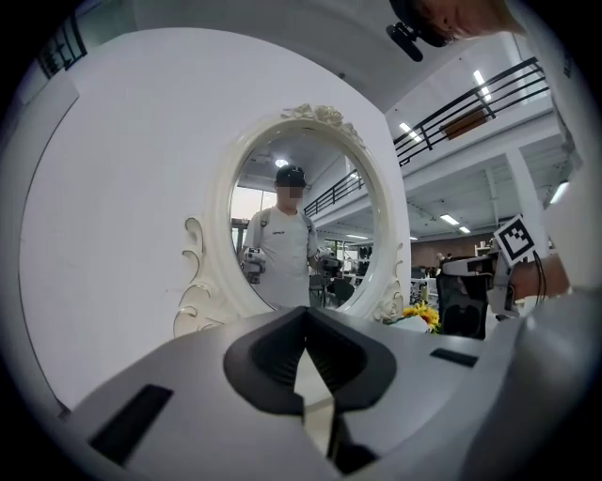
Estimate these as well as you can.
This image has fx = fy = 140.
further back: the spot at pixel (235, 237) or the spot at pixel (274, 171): the spot at pixel (274, 171)
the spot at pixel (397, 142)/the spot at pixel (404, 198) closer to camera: the spot at pixel (404, 198)
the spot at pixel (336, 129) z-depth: 0.388 m
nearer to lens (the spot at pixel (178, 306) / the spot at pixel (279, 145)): the spot at pixel (178, 306)
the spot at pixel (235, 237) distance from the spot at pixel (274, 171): 0.192 m
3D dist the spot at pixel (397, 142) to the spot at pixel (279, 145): 3.552 m
